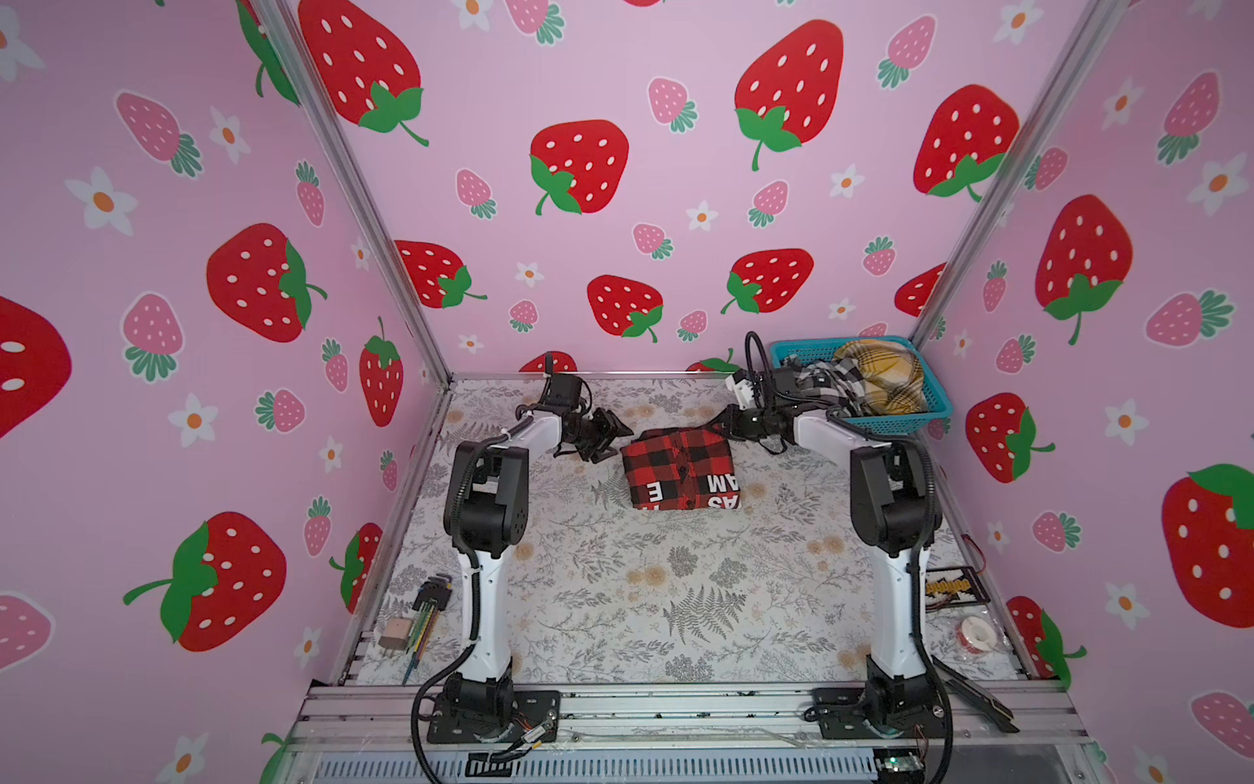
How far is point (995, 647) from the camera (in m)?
0.812
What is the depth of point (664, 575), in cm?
90.8
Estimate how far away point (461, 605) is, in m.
0.630
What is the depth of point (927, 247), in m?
1.011
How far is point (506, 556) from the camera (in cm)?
61.5
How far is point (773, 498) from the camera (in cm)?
101.3
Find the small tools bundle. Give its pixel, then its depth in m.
(433, 598), 0.853 m
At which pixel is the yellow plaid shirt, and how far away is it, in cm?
(894, 377), 108.6 cm
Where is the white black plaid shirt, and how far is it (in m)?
(838, 381), 1.099 m
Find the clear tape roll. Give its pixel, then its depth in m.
(974, 634), 0.826 m
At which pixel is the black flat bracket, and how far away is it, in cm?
(980, 699), 75.8 cm
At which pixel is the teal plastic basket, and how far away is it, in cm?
(907, 423), 106.4 cm
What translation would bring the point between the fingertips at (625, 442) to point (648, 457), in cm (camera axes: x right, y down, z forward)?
5.1, 2.9, -5.8
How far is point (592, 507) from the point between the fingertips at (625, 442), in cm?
15.7
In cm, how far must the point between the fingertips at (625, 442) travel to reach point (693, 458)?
15.8
